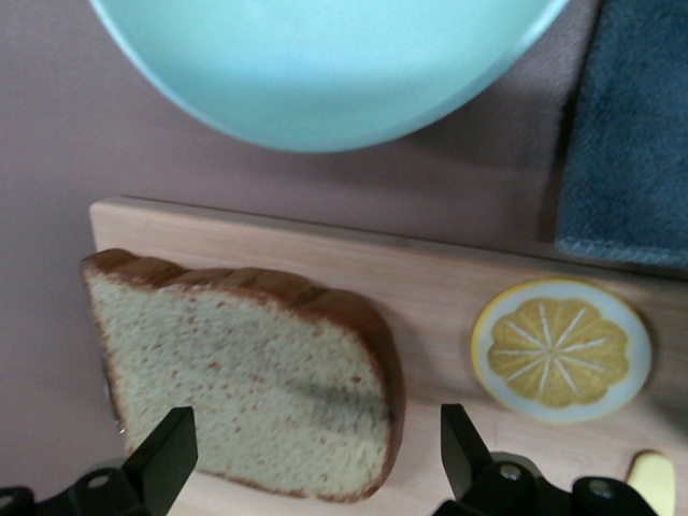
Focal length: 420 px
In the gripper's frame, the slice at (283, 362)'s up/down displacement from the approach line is 17mm up.
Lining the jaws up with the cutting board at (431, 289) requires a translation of 43mm right and 49mm up.
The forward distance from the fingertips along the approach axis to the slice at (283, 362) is 7mm.
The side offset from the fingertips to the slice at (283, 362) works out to 15mm left.
